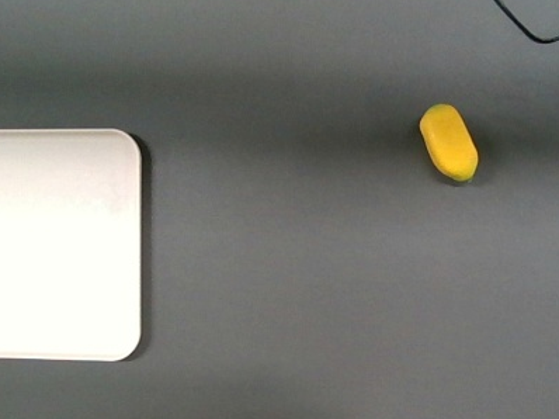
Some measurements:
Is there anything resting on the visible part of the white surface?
No, it looks empty.
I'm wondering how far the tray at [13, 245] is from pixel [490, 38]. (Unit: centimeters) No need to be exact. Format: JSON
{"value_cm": 60}
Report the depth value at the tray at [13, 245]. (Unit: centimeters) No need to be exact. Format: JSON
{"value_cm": 68}
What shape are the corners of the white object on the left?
They are rounded.
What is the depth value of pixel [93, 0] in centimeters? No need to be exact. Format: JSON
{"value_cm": 68}
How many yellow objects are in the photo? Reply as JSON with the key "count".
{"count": 1}
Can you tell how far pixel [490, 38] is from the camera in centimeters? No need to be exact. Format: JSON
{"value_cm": 60}
